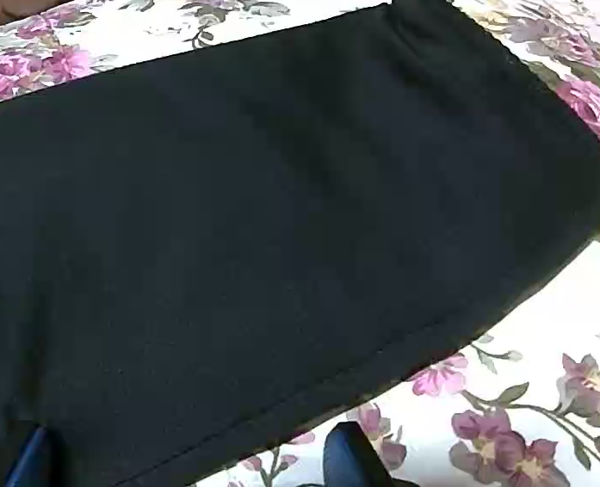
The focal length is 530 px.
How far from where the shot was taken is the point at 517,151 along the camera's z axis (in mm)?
164

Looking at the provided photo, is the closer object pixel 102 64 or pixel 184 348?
pixel 184 348

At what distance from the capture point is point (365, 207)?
14.7 centimetres

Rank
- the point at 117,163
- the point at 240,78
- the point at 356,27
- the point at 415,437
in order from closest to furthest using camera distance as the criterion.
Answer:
1. the point at 415,437
2. the point at 117,163
3. the point at 240,78
4. the point at 356,27

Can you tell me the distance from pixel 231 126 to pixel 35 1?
26.9 centimetres

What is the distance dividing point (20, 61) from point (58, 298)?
17.0 centimetres

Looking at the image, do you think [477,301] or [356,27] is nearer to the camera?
[477,301]

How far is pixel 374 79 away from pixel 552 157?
6.8cm

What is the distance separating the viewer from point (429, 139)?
6.50 inches

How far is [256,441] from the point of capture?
10.9cm

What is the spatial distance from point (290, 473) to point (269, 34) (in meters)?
0.169

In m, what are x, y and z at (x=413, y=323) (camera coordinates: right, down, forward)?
(0.028, 0.019, 0.126)

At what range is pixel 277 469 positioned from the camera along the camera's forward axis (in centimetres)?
11.0

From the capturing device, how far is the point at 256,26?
24.8 cm

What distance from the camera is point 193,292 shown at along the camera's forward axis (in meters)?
0.126

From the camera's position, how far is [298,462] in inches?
4.38

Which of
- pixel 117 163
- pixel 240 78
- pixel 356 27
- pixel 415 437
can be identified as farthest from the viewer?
pixel 356 27

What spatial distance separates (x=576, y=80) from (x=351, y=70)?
12.4 cm

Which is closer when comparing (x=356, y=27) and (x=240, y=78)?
(x=240, y=78)

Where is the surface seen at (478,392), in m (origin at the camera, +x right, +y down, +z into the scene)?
(0.045, 0.035, 0.123)

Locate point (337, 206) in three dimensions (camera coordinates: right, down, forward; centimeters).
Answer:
(1.1, -1.0, 14.6)

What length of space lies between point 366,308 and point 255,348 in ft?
0.095

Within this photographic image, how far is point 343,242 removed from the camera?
139 mm
